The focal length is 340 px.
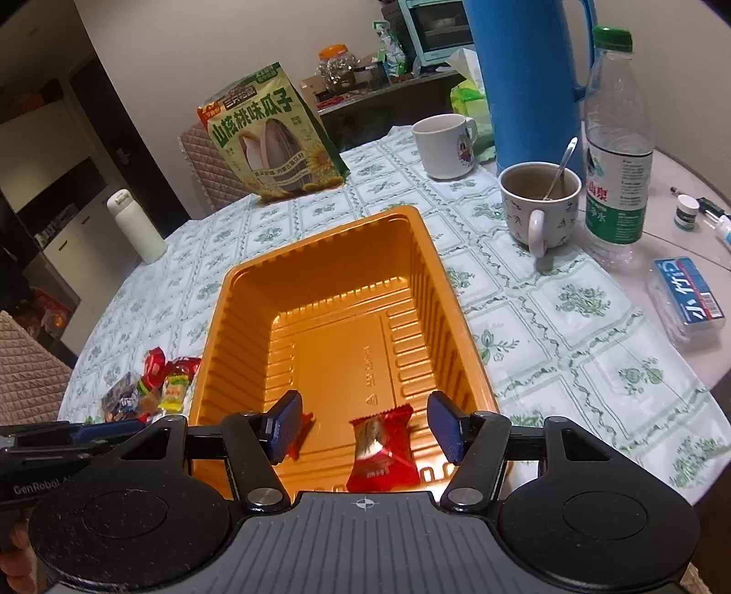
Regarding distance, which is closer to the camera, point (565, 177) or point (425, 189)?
point (565, 177)

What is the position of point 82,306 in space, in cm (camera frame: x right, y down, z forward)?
(-198.2, -6.8, 180.4)

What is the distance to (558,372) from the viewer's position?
228mm

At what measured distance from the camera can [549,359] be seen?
237 mm

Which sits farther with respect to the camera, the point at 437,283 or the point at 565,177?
the point at 565,177

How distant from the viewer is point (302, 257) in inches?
13.63

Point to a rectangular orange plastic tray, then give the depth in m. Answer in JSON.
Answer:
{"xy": [319, 292], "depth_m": 0.367}

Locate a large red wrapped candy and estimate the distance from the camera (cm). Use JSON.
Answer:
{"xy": [381, 450], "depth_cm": 20.3}

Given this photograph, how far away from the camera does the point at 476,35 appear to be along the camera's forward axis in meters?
0.289

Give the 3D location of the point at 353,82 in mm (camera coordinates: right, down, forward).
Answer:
(-40, -836, 1016)

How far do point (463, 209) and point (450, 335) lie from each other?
0.253 meters

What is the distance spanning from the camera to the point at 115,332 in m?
0.526

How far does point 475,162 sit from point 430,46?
0.853 meters

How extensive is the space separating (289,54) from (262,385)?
53.10 inches

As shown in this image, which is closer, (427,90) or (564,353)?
(564,353)

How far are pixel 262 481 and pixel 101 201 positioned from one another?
129.51 inches

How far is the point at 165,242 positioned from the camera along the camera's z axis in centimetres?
69.5

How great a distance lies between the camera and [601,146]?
0.646ft

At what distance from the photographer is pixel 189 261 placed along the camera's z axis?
59.0 centimetres
